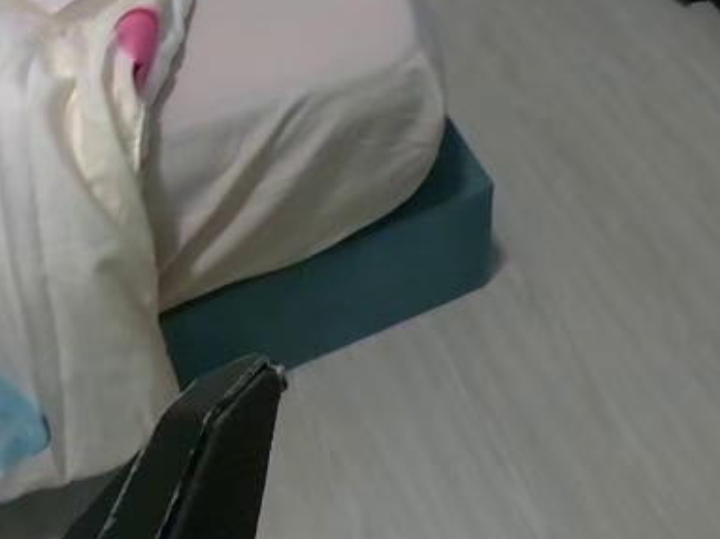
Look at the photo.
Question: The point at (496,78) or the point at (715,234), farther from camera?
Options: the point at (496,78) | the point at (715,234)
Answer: the point at (496,78)

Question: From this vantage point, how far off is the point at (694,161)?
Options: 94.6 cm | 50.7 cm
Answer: 94.6 cm

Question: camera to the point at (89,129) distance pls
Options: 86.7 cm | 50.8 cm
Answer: 50.8 cm

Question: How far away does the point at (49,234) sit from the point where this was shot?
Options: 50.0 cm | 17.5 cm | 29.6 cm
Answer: 50.0 cm

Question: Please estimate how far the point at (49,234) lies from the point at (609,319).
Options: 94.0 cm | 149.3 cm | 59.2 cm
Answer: 59.2 cm

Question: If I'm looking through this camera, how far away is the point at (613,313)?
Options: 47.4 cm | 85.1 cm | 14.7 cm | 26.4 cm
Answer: 85.1 cm

